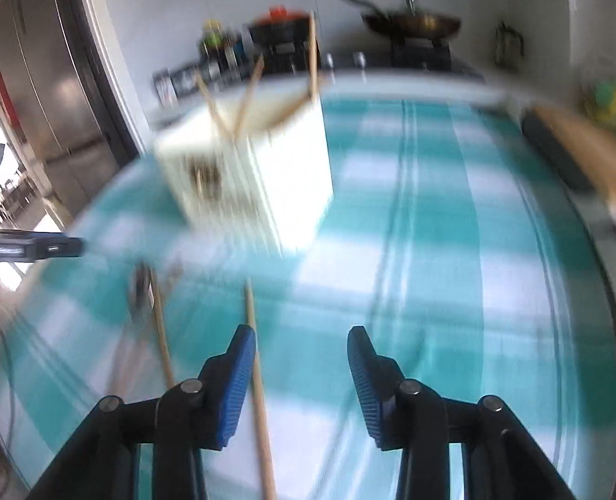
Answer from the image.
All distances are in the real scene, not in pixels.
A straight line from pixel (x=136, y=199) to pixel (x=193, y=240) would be twenty-two centimetres long.
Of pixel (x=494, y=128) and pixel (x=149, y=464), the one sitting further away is pixel (x=494, y=128).
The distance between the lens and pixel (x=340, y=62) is seventy-one centimetres.
